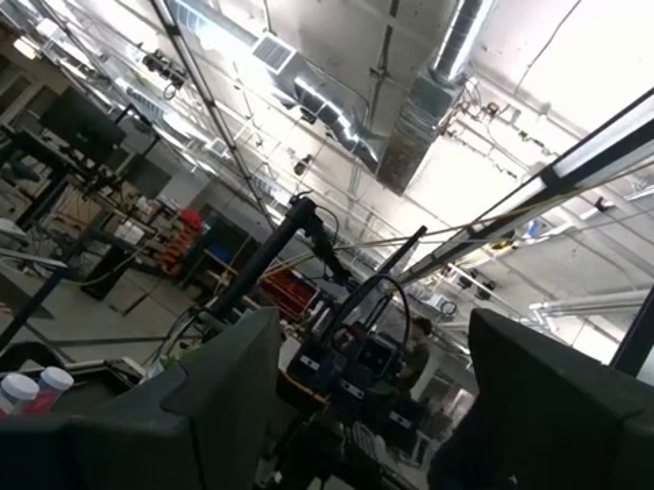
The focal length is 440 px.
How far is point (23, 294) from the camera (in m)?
2.626
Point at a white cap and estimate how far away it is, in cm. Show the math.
Location: (19, 385)
Edge pixels: (4, 379), (36, 394)
Size in pixels = sqrt((36 - 4)^2 + (394 - 379)^2) = 35 px
True size: about 2.6 cm
Distance from the camera = focal length * true size / size in pixels = 440 * 2.6 / 35 = 32.7 cm
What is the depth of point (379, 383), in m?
0.633
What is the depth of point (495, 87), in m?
2.461
